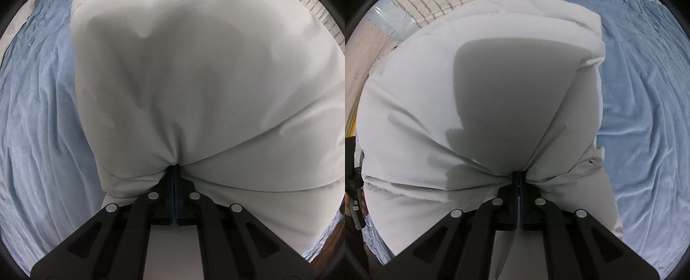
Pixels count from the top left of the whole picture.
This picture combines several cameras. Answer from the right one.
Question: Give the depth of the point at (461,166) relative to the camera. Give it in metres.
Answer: 0.109 m.

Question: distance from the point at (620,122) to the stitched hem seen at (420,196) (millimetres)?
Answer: 253 mm.

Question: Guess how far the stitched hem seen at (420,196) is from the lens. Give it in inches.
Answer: 4.1 in.

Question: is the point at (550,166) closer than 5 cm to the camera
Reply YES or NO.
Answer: NO.

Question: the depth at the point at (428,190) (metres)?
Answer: 0.109 m.

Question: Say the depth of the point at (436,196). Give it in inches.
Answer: 4.2 in.

